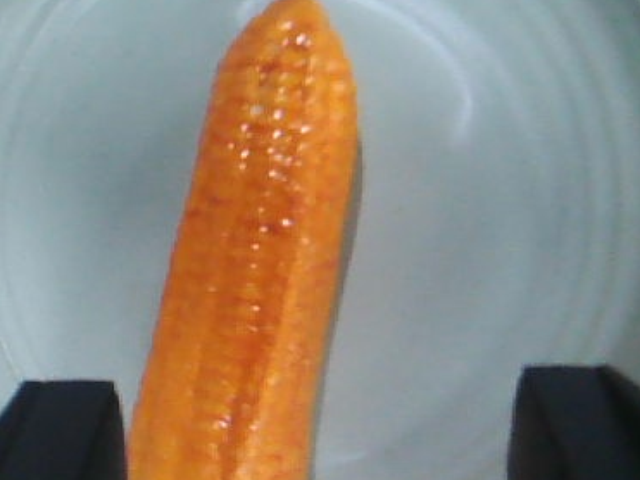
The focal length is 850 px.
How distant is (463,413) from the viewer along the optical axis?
219 millimetres

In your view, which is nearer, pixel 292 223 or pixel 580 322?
pixel 292 223

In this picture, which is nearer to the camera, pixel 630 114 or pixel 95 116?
pixel 630 114

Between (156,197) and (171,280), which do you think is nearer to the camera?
(171,280)

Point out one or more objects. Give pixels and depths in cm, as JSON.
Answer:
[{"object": "corn", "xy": [252, 311], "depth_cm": 18.9}, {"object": "plate", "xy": [492, 156], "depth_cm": 22.0}]

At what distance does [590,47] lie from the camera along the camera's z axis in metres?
0.21

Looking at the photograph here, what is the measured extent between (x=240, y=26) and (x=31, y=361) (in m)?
0.11

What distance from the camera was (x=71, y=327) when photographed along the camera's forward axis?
0.766 feet

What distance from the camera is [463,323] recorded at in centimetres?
22.0

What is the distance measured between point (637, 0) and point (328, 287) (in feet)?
0.31

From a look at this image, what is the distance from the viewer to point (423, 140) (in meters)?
0.22

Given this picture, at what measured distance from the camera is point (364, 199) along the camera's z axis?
0.737 ft

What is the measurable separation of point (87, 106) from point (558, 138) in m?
0.13

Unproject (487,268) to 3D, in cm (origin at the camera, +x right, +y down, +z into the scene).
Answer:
(4.3, 0.7, 22.0)

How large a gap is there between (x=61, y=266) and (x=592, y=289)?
0.14m

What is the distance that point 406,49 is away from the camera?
0.733 ft

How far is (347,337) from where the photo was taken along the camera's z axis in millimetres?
224

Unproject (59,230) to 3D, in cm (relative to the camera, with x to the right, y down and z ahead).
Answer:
(-7.2, -0.3, 23.4)
